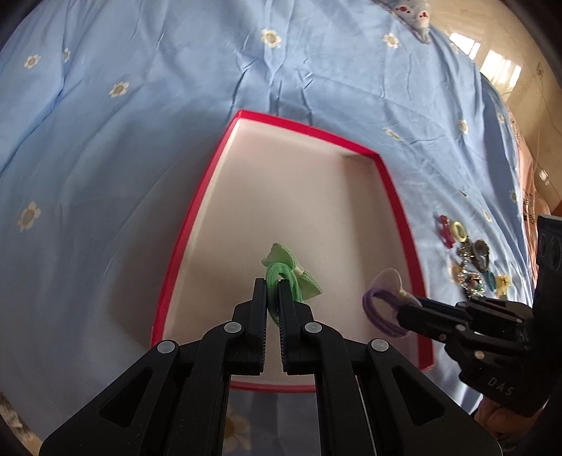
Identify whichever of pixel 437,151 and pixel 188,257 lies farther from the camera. Pixel 437,151
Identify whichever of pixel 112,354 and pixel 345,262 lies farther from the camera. Pixel 345,262
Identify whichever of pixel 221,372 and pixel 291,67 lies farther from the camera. Pixel 291,67
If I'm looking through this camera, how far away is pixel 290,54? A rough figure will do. 13 in
